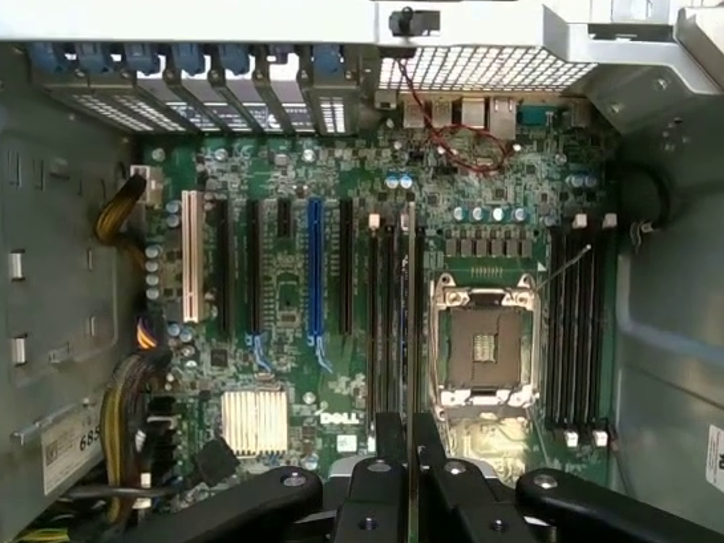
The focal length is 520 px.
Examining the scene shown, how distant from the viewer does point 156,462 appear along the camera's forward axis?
346 millimetres

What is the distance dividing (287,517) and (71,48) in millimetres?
232

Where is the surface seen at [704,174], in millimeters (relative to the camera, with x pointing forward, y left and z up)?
(268, -178, 50)

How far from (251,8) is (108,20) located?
5.4 centimetres

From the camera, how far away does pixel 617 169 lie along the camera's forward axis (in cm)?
35.5

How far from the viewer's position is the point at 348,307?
350mm

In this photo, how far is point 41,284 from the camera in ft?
0.824

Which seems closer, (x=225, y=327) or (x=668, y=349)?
(x=668, y=349)

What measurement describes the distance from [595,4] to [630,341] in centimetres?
22.0

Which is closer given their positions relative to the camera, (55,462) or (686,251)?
(55,462)

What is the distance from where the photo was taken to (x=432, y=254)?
0.357 metres

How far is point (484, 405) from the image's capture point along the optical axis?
0.360 metres

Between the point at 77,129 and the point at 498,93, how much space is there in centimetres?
24.1

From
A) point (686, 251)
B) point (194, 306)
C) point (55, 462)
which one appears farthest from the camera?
point (194, 306)

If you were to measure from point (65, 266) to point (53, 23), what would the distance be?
0.124 m

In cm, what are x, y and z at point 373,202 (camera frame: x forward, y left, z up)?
(35.5, -0.8, 4.7)

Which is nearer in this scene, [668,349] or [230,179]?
[668,349]

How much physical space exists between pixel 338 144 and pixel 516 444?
24.2 cm

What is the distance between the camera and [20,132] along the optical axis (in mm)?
233

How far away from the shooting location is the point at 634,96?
26.5cm

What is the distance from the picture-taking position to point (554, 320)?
36.0 cm

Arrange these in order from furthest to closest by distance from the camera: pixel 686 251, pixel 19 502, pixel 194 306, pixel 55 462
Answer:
pixel 194 306 → pixel 686 251 → pixel 55 462 → pixel 19 502

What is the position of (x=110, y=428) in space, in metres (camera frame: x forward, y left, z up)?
(0.276, 0.134, -0.084)
